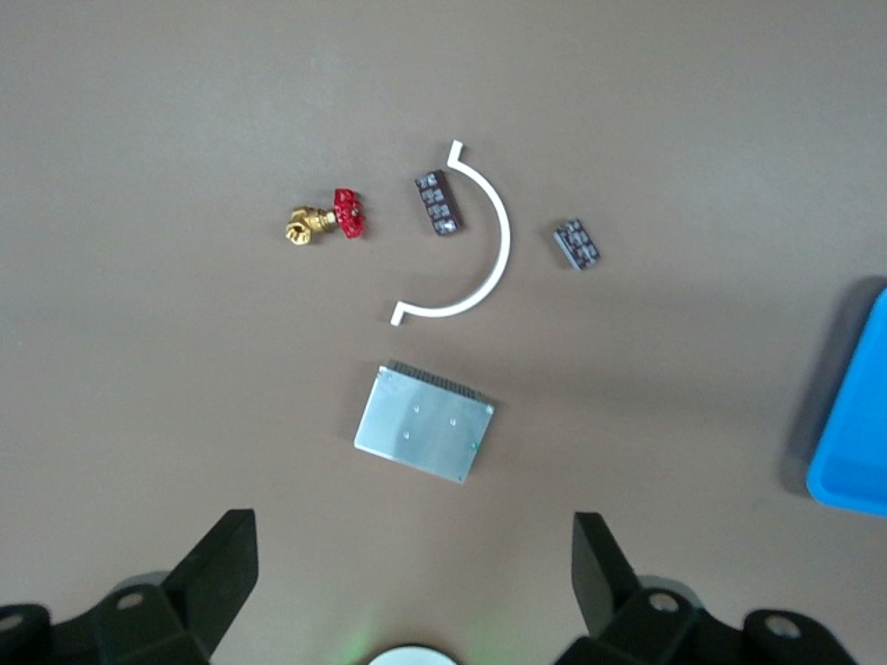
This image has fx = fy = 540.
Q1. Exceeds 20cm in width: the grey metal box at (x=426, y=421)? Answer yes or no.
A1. no

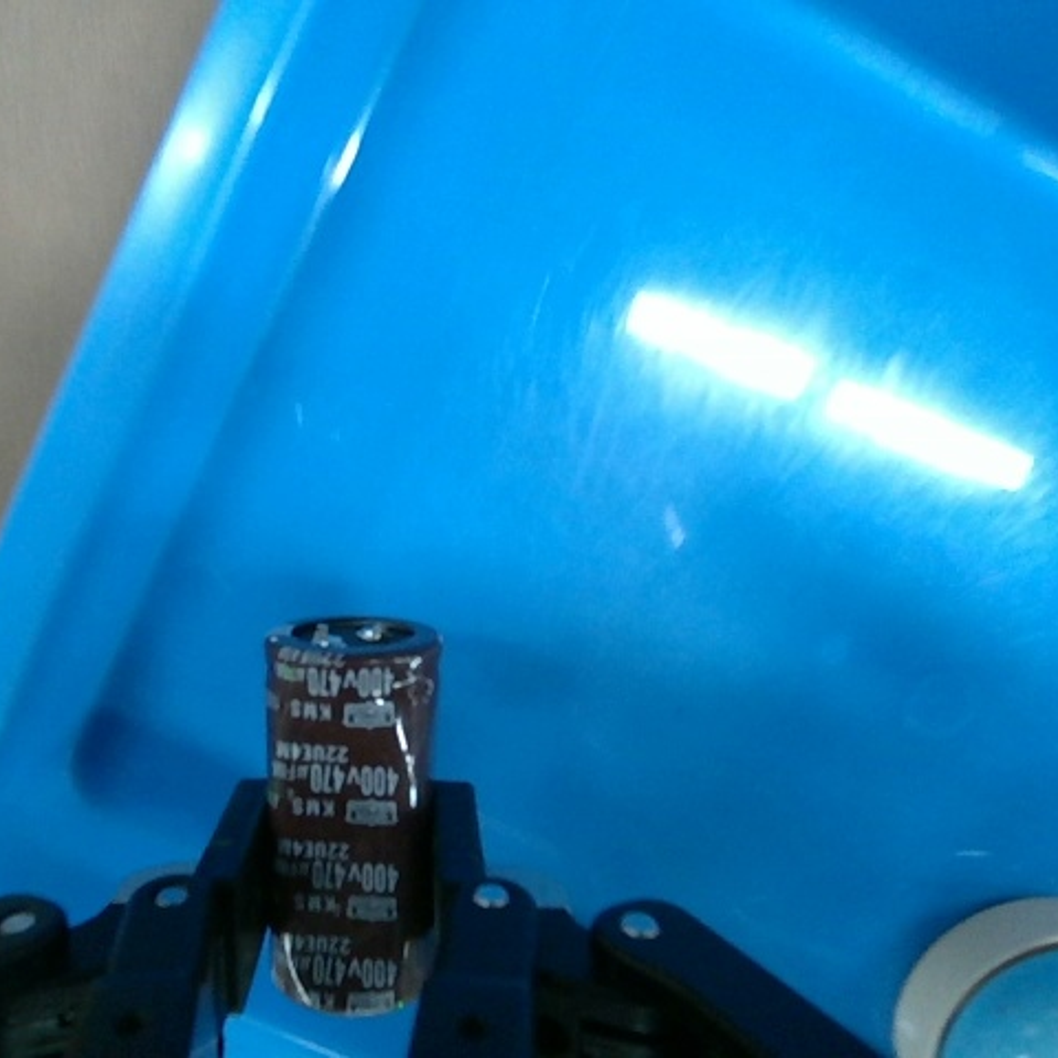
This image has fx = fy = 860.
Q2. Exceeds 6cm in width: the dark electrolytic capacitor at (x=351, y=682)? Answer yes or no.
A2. no

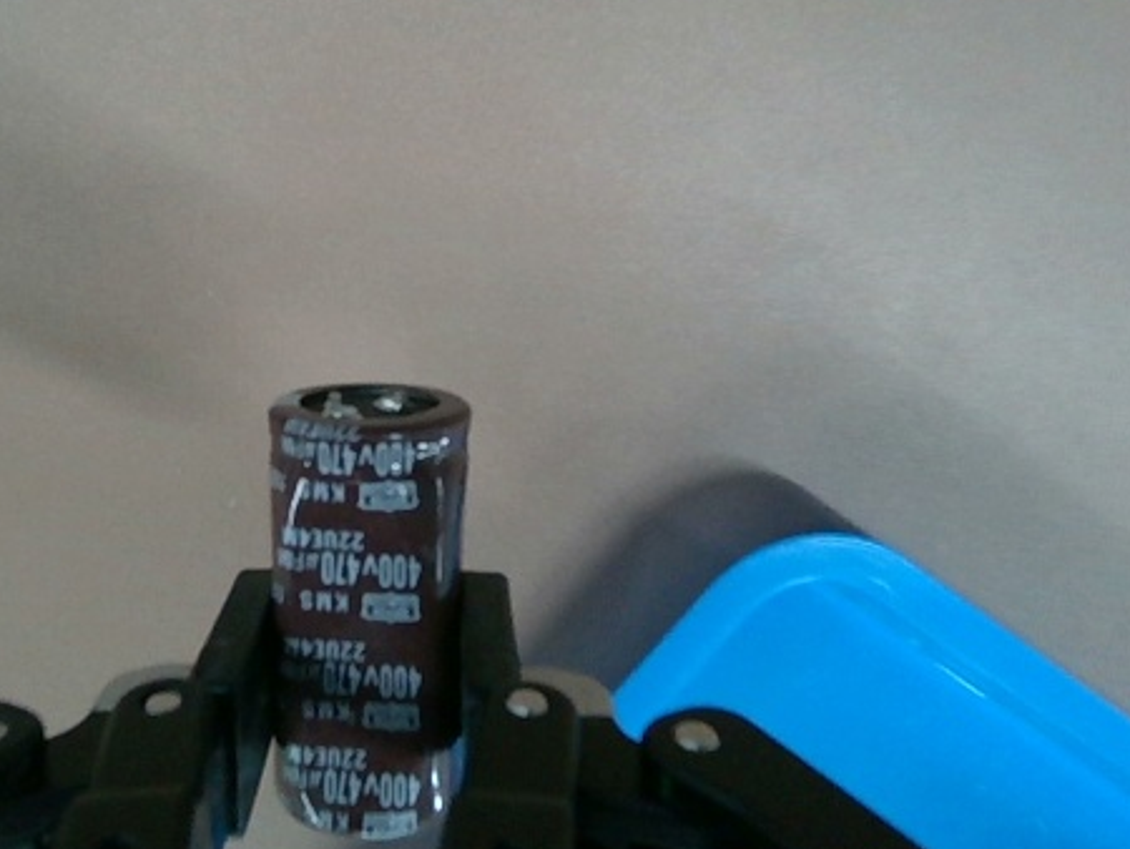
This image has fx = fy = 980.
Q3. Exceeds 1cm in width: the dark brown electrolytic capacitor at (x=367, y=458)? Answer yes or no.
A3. yes

